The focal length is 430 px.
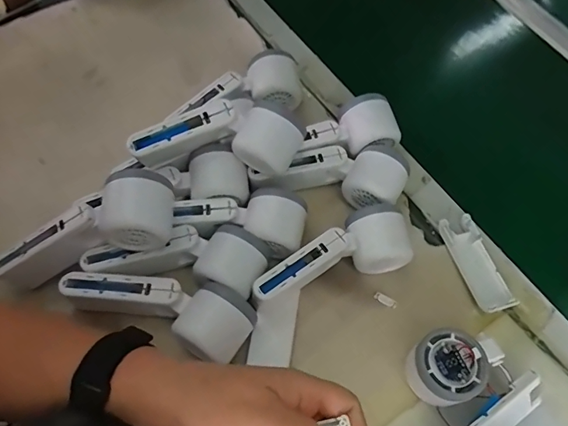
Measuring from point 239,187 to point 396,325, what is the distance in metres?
0.21

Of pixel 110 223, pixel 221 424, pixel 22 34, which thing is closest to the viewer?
pixel 221 424

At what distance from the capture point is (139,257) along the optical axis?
387 millimetres

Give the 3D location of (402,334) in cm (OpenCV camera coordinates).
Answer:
(11.4, 11.8, 40.9)

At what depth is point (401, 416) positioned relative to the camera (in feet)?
1.24

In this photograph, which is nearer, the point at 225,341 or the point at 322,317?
the point at 225,341

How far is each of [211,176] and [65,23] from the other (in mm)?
315

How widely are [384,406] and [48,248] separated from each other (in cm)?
32.5

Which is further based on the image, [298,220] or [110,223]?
[298,220]

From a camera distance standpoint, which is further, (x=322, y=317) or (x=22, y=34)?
(x=22, y=34)

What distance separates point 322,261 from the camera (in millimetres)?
392

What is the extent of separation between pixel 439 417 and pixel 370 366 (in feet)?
0.24

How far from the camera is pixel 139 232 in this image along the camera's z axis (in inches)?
13.90

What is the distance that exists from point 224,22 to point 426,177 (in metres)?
0.33

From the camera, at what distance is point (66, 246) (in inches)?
14.77

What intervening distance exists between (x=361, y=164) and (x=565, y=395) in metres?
0.29

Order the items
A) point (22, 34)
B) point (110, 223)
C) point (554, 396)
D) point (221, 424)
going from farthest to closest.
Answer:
point (22, 34) > point (554, 396) > point (110, 223) > point (221, 424)

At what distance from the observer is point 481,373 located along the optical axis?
349mm

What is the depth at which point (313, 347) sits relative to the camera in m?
0.40

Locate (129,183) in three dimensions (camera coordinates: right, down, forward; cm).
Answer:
(-12.8, -2.4, 35.7)

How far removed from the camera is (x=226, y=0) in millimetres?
565

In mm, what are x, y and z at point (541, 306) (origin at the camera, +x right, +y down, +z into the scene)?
(262, 95, 430)

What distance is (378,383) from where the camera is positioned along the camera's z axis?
15.35 inches
